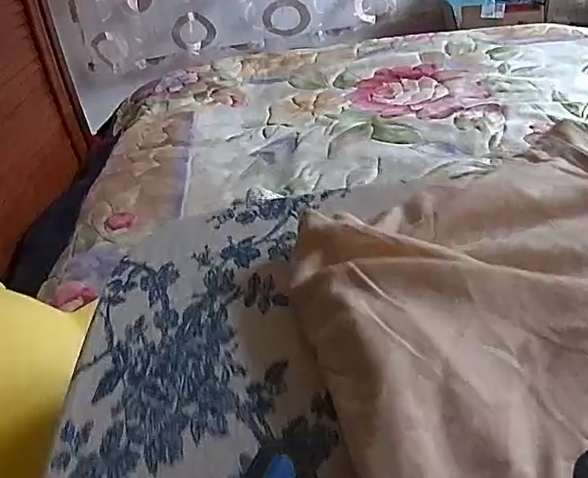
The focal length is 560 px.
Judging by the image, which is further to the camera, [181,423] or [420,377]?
[181,423]

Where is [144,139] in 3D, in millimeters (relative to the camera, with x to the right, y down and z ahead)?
(-276, -182, 984)

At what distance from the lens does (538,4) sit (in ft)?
5.058

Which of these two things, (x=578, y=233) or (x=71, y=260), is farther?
(x=71, y=260)

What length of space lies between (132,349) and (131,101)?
1.094 meters

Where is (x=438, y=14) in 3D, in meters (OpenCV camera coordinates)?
(0.456, -0.791, 1.795)

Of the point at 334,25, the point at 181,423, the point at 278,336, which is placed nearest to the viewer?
the point at 181,423

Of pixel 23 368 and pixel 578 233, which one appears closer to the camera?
pixel 578 233

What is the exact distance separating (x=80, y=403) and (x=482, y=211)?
177 millimetres

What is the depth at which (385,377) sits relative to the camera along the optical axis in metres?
0.156

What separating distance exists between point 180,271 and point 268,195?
1.756 ft

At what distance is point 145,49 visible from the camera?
1868 mm

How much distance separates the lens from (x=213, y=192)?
81.5 centimetres

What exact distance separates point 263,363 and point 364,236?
0.059 meters

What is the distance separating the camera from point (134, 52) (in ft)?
6.145

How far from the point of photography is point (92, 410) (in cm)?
19.6

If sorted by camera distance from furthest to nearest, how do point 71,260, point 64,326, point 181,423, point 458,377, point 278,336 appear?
1. point 71,260
2. point 64,326
3. point 278,336
4. point 181,423
5. point 458,377

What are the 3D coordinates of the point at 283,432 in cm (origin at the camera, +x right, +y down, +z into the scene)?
(-0.5, 6.0, 17.0)

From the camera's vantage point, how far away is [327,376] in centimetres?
17.3

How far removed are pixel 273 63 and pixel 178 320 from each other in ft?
3.612

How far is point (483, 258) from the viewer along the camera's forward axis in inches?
7.78

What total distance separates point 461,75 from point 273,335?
0.975 meters

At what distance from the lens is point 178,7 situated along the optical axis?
179.0 cm
